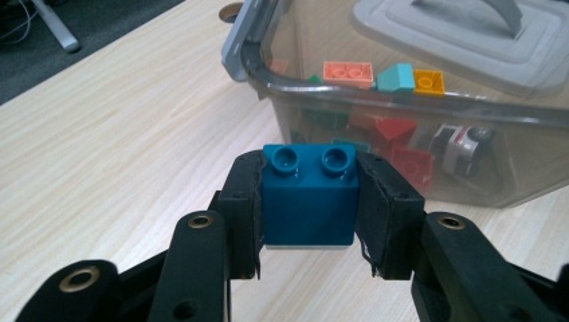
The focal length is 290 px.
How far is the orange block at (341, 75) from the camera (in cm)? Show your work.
True size: about 4.7 cm
Endpoints: (324, 75), (372, 75)
Apparent size = 372 - 324 = 48 px
Depth = focal length * true size / apparent size = 290 * 4.7 / 48 = 28.4 cm
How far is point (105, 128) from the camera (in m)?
0.31
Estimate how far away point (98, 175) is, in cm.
27.8
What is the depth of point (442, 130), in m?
0.16
